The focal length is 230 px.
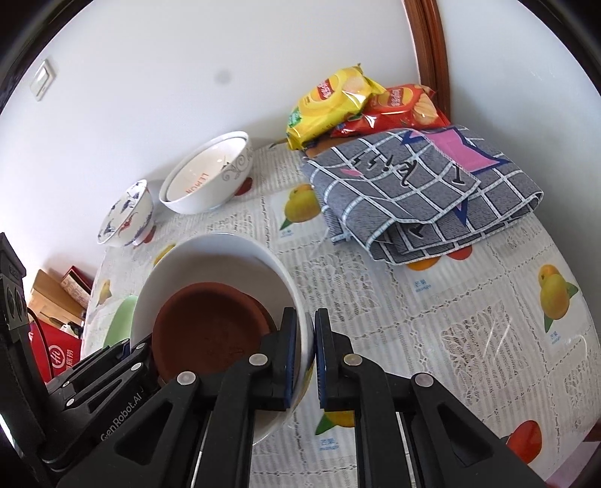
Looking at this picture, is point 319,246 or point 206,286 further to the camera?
point 319,246

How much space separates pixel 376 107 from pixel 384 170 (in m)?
0.155

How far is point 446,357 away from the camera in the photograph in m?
0.161

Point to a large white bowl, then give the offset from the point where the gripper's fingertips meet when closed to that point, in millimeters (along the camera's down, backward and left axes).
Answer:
(210,255), offset (-37, -15, 63)

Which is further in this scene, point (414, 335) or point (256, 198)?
point (256, 198)

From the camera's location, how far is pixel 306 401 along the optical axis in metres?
0.180

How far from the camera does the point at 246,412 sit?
53 mm

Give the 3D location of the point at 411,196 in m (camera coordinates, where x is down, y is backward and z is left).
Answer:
(-0.065, -0.227, -0.116)

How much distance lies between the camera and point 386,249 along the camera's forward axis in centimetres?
21.5

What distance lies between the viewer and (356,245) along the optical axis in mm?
250

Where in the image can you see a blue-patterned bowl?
(126, 214)

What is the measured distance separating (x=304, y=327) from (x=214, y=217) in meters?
0.319

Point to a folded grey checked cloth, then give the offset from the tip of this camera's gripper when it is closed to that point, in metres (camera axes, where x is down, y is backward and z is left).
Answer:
(425, 196), offset (-0.102, -0.095, -0.130)

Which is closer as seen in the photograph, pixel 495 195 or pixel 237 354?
pixel 237 354

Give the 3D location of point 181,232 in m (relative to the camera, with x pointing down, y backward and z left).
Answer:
(-0.044, -0.379, 0.225)

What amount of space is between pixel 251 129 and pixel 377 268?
15.93 inches

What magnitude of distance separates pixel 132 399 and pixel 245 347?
0.225ft

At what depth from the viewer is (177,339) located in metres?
0.114

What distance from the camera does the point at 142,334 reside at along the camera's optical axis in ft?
0.400

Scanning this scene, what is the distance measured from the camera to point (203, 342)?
0.119 meters
